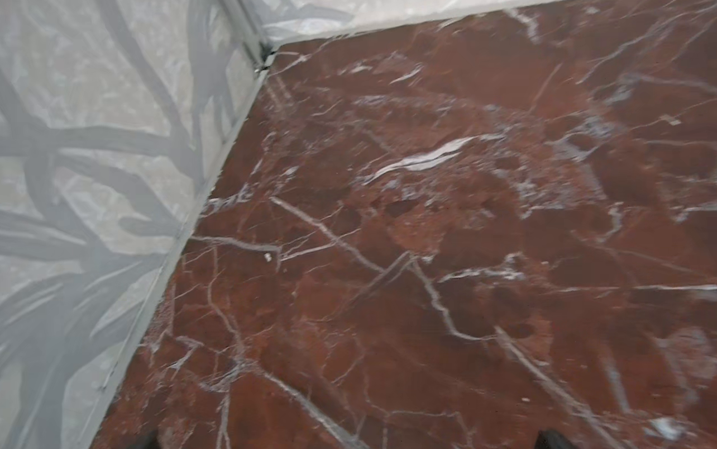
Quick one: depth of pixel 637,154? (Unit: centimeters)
Approx. 27.7 cm

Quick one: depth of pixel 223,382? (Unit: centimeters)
Approx. 27.6 cm

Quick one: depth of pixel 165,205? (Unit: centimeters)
Approx. 43.0 cm

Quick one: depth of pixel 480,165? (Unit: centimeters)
Approx. 31.2 cm

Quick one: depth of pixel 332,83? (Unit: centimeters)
Approx. 42.8 cm

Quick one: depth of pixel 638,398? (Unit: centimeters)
Approx. 20.3 cm

